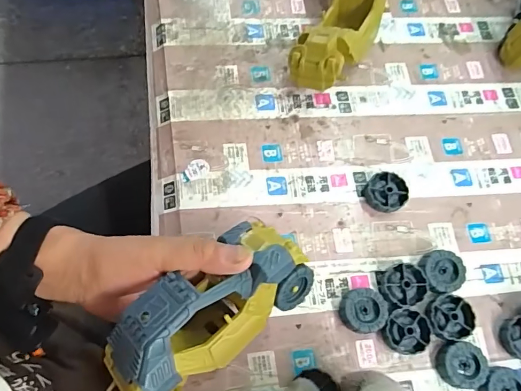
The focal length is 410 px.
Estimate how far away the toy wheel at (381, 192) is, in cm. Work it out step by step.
Edge pixels: (360, 192), (409, 192)
Physical size ≈ 4.7 cm
Size in the image = 409 − 360 = 49 px
Depth = focal length × physical size / size in the image = 410 × 4.7 / 49 = 39.3 cm
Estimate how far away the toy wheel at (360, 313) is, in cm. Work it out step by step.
Edge pixels: (337, 311), (388, 311)
Physical size ≈ 4.5 cm
Size in the image = 388 − 337 = 51 px
Depth = focal length × physical size / size in the image = 410 × 4.5 / 51 = 36.2 cm
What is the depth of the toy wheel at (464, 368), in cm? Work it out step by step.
Edge pixels: (434, 365), (489, 365)
Physical size ≈ 4.7 cm
Size in the image = 489 − 434 = 55 px
Depth = focal length × physical size / size in the image = 410 × 4.7 / 55 = 35.0 cm
